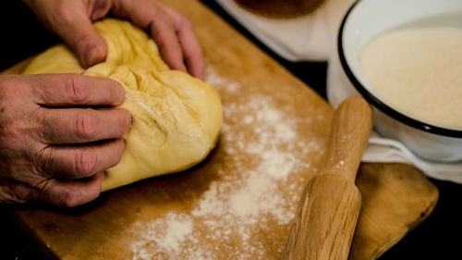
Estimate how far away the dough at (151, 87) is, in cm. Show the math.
Edges: (96, 22), (193, 166)
Actual span ≈ 10.4 cm
Apparent span = √((193 - 96)² + (166 - 22)²) = 174 px
Focal length ≈ 910 px
Distance from the camera = focal length · actual span / apparent span = 910 · 10.4 / 174 = 54.4 cm
